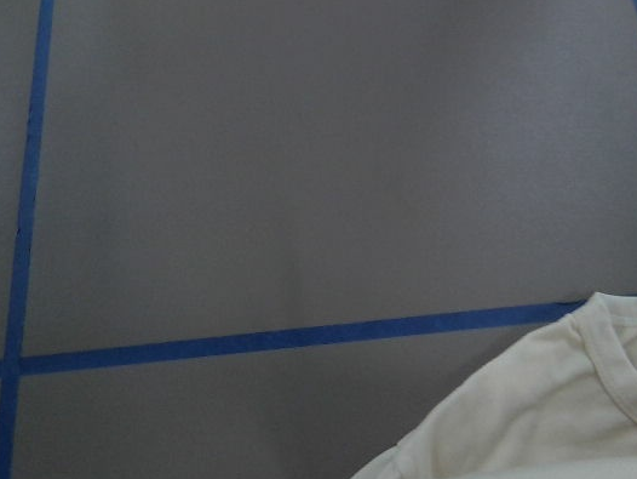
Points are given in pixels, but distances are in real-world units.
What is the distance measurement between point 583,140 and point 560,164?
22 millimetres

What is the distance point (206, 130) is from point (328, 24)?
0.108 metres

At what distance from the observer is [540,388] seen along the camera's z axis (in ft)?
0.917

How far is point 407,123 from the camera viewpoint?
345 millimetres

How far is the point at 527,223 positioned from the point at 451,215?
4.3 centimetres

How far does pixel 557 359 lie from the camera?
0.282 meters

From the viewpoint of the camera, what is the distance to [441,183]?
0.329 m

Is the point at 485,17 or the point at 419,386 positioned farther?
the point at 485,17

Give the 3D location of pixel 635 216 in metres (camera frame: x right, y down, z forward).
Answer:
(0.179, -0.013, 0.311)

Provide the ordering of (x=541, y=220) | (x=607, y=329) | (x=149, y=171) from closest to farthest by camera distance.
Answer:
(x=607, y=329) < (x=541, y=220) < (x=149, y=171)

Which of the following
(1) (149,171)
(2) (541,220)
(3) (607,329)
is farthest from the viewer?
(1) (149,171)

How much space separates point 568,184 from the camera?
0.321m

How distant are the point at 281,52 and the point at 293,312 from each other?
173 mm

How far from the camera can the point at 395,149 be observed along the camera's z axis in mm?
339

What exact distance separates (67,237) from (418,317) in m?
0.211

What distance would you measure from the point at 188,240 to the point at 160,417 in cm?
9.9

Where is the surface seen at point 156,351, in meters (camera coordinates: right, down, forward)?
(-0.088, 0.061, 0.311)

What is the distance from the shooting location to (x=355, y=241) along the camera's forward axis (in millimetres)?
322

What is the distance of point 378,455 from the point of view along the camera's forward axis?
28.1cm

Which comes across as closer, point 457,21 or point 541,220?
point 541,220

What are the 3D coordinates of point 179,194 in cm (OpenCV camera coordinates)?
(-8.3, -2.7, 34.3)

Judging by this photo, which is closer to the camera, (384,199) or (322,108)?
(384,199)

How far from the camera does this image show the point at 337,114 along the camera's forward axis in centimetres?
35.2
